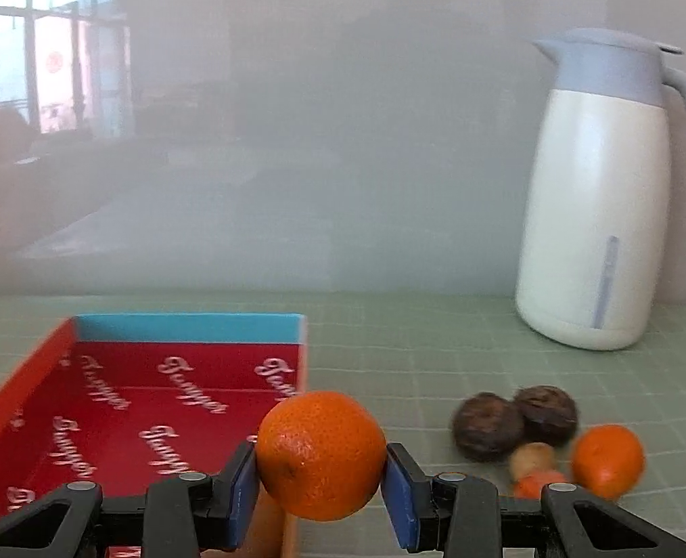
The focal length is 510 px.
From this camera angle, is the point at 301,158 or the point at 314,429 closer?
the point at 314,429

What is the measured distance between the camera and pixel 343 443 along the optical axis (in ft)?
0.40

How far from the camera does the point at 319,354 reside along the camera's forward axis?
1.288 feet

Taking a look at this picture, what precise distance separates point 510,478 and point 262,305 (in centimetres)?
29.5

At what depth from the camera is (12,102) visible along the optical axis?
18.62 inches

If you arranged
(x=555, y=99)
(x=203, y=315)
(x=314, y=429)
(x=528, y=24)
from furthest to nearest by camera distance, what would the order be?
(x=528, y=24)
(x=555, y=99)
(x=203, y=315)
(x=314, y=429)

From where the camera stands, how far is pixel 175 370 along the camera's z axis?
332mm

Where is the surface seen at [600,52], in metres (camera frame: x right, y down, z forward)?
(0.200, -0.181, 0.330)

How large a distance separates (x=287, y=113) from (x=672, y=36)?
1.380ft

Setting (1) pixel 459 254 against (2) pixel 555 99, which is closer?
(2) pixel 555 99

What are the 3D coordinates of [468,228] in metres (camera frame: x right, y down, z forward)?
(0.127, -0.052, 0.502)

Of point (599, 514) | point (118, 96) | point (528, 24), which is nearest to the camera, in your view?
point (599, 514)

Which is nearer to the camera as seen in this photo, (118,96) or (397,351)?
(397,351)

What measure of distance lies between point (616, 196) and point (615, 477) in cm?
22.4

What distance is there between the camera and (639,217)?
0.35 metres

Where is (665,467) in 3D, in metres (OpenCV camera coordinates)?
(0.205, 0.112, 0.256)

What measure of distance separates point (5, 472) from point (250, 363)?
175 millimetres

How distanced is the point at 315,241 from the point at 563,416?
1.020 ft

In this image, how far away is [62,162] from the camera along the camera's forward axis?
19.54 inches

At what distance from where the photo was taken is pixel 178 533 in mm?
73

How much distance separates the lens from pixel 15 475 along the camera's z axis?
225 mm

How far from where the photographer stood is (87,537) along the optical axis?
0.235 feet

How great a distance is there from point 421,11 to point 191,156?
0.27 m
